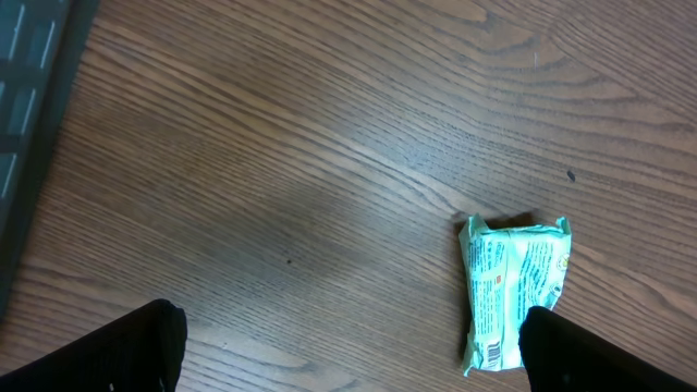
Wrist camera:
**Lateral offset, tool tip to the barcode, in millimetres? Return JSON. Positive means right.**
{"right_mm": 104}

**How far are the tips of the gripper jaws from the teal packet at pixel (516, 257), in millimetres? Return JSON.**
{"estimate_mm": 183}

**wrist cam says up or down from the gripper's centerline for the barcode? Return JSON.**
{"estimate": "down"}

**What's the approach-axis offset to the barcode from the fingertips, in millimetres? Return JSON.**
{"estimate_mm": 107}

